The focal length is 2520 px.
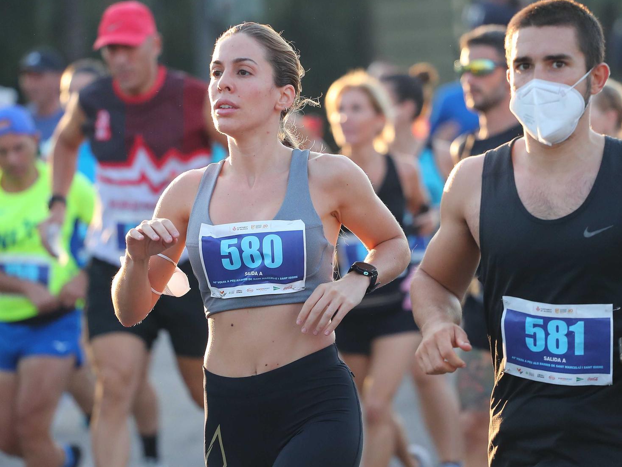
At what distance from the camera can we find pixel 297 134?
9714mm

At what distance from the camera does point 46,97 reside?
71.7 feet

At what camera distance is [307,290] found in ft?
26.2

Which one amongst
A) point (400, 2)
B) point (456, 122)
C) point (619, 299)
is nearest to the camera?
point (619, 299)

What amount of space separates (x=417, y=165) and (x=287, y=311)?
7277mm

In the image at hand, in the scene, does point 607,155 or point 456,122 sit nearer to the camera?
point 607,155

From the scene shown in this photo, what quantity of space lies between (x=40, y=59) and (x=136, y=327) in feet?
29.4

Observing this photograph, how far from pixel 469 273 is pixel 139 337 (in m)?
5.25

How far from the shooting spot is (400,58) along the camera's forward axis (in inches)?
1867

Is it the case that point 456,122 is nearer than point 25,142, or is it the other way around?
point 25,142

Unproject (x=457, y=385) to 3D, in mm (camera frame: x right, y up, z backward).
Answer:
(714, -739, -12293)

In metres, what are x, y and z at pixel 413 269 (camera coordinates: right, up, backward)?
(0.63, -0.22, -15.56)

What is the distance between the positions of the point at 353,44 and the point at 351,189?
4393cm

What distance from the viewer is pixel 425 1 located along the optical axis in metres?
46.8

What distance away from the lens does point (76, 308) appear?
14.8 metres

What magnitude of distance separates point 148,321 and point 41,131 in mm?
8834

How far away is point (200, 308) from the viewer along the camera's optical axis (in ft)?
43.1

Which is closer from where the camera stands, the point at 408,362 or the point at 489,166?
the point at 489,166

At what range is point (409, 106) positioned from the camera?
18335mm

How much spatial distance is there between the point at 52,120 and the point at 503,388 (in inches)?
571

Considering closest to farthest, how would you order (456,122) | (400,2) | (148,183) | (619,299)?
(619,299), (148,183), (456,122), (400,2)

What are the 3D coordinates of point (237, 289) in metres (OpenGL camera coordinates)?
(-0.23, -0.18, -7.95)

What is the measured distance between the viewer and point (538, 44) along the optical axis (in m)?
7.44
